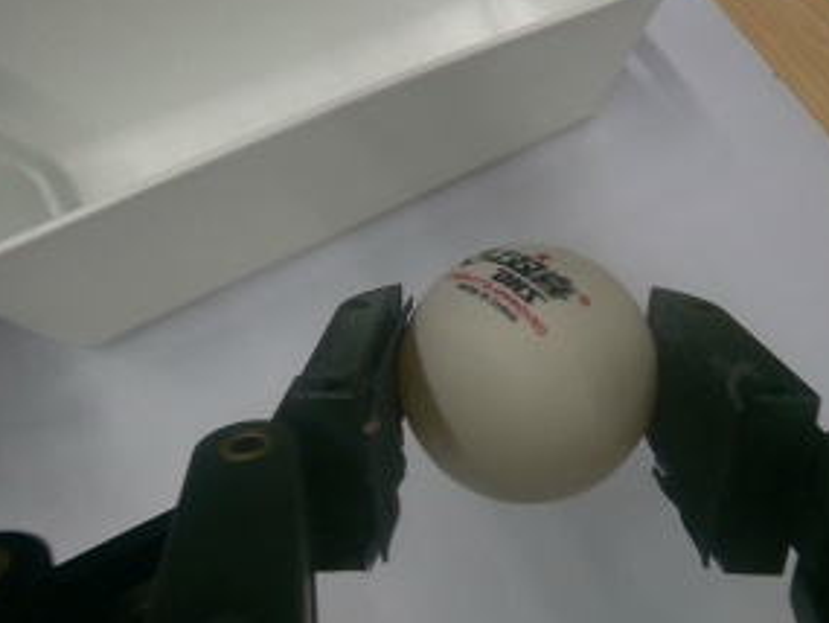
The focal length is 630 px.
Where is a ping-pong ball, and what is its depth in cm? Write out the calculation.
Pixel: (527, 342)
Endpoints: (399, 374), (655, 374)
Size in the image = 655 - 399 = 256 px
True size ≈ 3.7 cm
Depth = focal length * true size / size in the image = 630 * 3.7 / 256 = 9.1 cm
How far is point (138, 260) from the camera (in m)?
0.202
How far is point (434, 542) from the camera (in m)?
0.241
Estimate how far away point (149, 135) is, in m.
0.281
